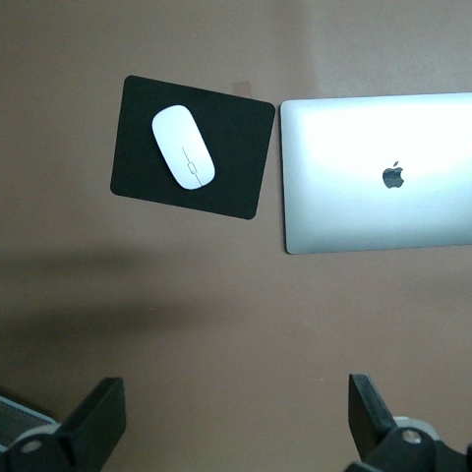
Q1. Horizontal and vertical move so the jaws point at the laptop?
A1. 183 mm right; 124 mm up

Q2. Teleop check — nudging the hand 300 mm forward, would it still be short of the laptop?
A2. Yes

